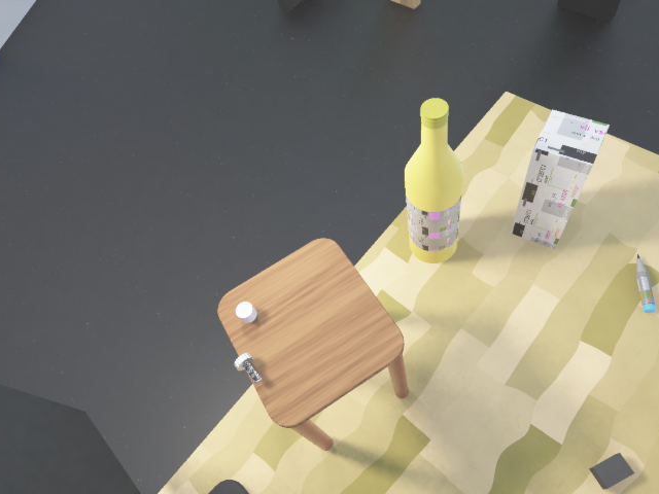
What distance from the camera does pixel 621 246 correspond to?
0.733m

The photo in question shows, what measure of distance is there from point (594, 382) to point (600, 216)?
267 mm

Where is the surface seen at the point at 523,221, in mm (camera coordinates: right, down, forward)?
(294, -38, 733)

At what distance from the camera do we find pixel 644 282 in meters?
0.686

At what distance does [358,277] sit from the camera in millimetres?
543

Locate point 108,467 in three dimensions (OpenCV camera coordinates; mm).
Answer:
(-263, 264, 597)

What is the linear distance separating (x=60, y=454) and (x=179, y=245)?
1450mm

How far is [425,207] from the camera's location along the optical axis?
64.1 centimetres

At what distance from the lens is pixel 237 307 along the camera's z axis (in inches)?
21.05

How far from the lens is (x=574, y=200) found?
2.090 feet

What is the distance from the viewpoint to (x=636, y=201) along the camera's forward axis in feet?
2.508

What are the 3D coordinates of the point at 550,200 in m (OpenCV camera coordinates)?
(0.302, -0.064, 0.661)

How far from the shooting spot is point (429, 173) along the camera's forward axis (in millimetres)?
598

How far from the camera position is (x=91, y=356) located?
5.785 ft

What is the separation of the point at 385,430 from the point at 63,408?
1.362 ft
